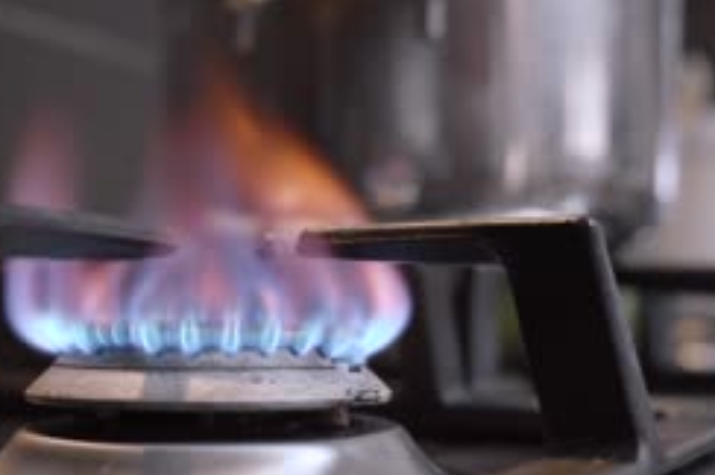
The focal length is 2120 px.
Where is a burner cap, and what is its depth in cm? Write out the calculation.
Location: (206, 382)
Endpoints: (33, 382), (388, 388)
Size in pixels = √((388 - 33)² + (388 - 382)²) = 355 px
Real size ≈ 7.4 cm
Depth = focal length · real size / size in pixels = 2120 · 7.4 / 355 = 44.2 cm
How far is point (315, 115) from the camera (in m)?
0.70
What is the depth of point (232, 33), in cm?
71.6
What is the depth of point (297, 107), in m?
0.70
